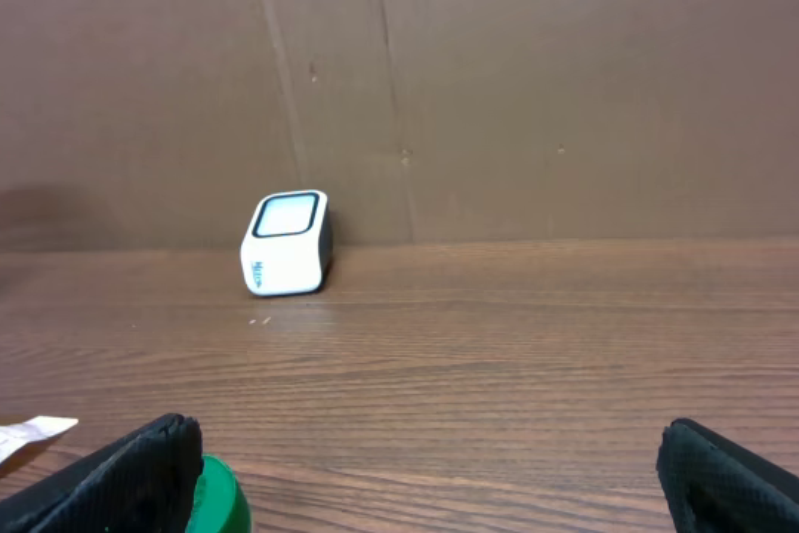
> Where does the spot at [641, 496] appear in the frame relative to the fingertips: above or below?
below
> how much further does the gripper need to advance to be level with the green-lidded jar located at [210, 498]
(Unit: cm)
around 7.5 centimeters
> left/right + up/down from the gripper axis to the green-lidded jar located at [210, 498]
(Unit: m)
0.097 meters to the left, then 0.108 meters down
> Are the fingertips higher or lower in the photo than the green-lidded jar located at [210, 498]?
higher
